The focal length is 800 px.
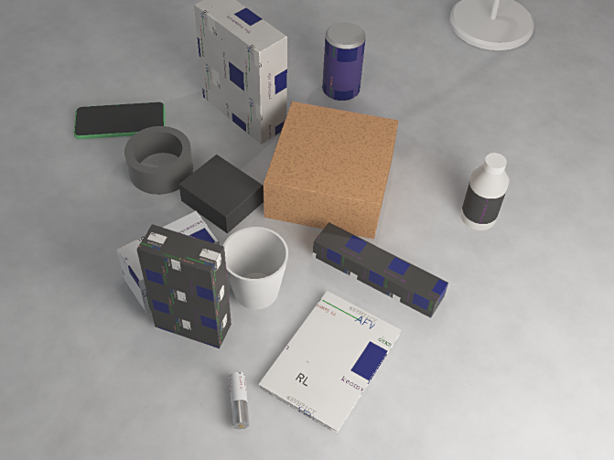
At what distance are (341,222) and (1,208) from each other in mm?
519

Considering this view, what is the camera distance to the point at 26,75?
1.39 m

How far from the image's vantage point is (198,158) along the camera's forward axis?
1284 mm

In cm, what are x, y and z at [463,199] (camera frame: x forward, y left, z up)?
(124.6, -24.4, 4.7)

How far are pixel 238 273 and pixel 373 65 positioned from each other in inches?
20.51

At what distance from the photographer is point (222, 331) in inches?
41.77

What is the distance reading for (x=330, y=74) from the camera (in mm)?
1333

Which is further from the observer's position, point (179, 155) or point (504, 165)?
point (179, 155)

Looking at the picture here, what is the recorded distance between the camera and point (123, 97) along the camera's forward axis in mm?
1366

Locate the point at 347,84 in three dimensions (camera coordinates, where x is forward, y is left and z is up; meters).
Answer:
(1.341, -0.068, 0.245)

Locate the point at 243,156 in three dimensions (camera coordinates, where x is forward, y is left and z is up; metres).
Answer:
(1.289, 0.102, 0.119)

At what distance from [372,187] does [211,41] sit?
1.146ft

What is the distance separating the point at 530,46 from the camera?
58.27 inches

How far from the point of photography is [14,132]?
1.31m

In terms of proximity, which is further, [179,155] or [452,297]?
[179,155]

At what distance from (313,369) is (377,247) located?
0.670ft

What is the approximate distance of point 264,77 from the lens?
3.940 ft

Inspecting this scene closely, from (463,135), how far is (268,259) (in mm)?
429

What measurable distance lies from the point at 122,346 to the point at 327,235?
0.33m

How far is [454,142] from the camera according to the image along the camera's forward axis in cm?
132.2
